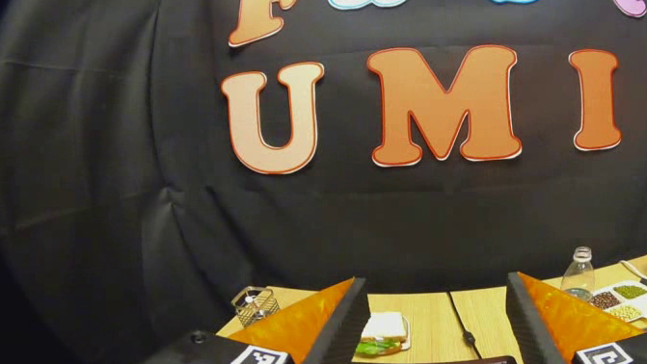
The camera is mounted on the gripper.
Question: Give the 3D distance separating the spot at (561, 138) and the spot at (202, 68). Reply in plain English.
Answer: The spot at (561, 138) and the spot at (202, 68) sit about 104.4 cm from each other.

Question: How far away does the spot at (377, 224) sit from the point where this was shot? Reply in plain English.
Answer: From the viewpoint of this photo, the spot at (377, 224) is 74.9 cm away.

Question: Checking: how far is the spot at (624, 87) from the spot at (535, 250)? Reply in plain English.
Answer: The straight-line distance between the spot at (624, 87) and the spot at (535, 250) is 55.0 cm.

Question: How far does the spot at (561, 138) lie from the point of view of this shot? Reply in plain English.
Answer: From the viewpoint of this photo, the spot at (561, 138) is 54.5 cm away.

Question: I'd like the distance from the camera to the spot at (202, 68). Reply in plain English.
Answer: The scene depth at the spot at (202, 68) is 87.9 cm.

